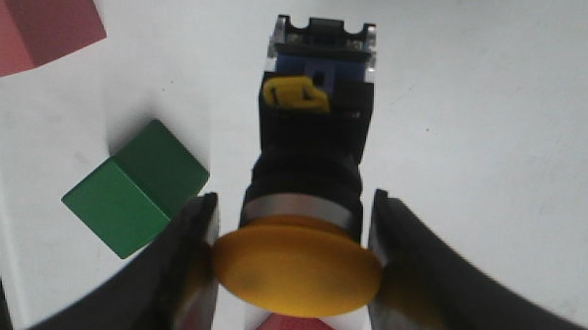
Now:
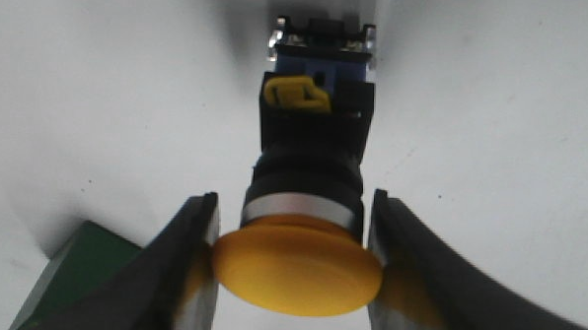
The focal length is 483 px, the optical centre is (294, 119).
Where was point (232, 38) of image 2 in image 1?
out of view
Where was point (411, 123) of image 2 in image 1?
[417, 63]
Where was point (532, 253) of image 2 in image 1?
[489, 196]
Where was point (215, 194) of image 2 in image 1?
on the gripper
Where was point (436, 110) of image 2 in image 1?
[435, 54]
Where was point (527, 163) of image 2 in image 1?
[492, 108]
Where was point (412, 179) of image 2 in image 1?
[410, 113]
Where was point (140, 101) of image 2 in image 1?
[234, 18]
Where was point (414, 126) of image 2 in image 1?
[419, 65]
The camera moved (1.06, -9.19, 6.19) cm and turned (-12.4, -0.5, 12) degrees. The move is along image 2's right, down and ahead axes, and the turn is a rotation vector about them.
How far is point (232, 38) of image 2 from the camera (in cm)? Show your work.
In image 1: out of view, so can't triangulate
Depth ~ 15.4 cm
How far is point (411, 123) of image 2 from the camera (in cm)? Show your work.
In image 1: (417, 63)
Lens distortion: small
Corrected for the turn = (417, 63) rotated by (12.4, 0.5, -12) degrees = (402, -74)
Shift in y = -74 - 123 = -197 px
Pixels from centre = -74 - 119 = -193 px
Depth = (focal length * move down - pixels from centre * move ahead) / shift = (483 * (-9.19) - (-193) * 6.19) / (-197) = (-4438.77 - (-1194.67)) / (-197) = -3244.1 / (-197) = 16.5 cm
